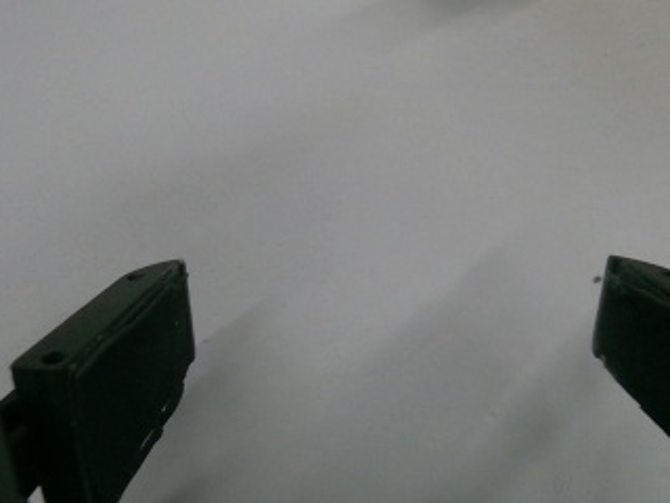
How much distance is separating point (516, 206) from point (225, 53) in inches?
4.66

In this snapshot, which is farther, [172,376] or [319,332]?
[319,332]

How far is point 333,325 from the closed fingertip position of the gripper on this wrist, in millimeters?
19

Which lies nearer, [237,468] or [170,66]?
[237,468]

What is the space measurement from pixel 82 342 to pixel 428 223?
0.325 ft

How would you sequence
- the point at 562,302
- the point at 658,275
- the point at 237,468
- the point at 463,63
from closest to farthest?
the point at 658,275 → the point at 237,468 → the point at 562,302 → the point at 463,63

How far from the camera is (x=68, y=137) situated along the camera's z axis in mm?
148

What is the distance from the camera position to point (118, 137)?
149 millimetres

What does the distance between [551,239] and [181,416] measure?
11.3 centimetres

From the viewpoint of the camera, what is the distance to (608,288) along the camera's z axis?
0.083 metres

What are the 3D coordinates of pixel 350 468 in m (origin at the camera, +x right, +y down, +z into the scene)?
(0.004, 0.050, 0.103)

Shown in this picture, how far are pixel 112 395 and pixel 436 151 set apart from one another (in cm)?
12.0

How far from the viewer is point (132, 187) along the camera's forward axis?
0.458 ft

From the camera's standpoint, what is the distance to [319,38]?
0.177 m

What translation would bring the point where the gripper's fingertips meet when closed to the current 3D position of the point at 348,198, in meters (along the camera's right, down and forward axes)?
(-0.008, -0.024, 0.027)

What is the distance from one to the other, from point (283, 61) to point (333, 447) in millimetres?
134

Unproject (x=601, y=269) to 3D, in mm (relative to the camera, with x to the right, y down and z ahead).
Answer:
(78, 5, 131)

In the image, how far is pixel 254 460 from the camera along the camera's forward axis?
10.4 cm

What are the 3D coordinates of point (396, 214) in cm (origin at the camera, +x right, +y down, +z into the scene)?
(1.9, -1.1, 13.8)

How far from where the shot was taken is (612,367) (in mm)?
84

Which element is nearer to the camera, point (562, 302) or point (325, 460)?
point (325, 460)

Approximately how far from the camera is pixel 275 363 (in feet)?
0.376

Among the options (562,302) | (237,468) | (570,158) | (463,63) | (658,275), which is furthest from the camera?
(463,63)

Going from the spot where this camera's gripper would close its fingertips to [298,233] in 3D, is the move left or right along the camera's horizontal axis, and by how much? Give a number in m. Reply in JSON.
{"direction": "left", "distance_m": 0.023}

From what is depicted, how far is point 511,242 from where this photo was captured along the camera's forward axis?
13.4 cm

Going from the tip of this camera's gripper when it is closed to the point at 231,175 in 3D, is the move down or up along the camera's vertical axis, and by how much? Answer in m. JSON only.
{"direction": "up", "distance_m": 0.031}

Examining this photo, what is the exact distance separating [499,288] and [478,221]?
23 millimetres
